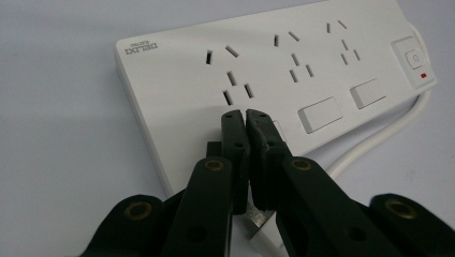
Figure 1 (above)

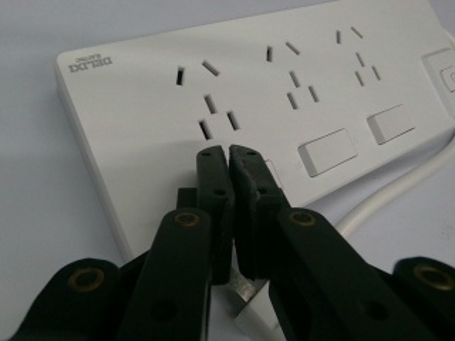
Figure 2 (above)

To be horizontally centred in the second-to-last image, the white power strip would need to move left.
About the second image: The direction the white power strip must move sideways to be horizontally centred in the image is left.
